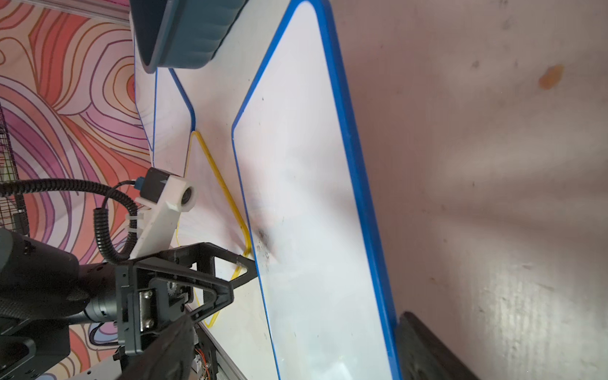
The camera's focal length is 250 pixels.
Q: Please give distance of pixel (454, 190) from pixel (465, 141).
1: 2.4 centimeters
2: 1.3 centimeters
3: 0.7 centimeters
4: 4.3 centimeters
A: 1
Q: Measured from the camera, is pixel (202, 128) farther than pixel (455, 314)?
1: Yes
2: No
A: 1
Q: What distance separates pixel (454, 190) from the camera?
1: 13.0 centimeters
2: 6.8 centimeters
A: 1
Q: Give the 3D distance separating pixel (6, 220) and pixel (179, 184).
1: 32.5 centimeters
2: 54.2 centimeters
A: 2
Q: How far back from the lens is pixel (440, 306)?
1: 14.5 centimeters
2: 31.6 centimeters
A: 1
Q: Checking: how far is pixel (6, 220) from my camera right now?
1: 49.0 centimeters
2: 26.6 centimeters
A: 1
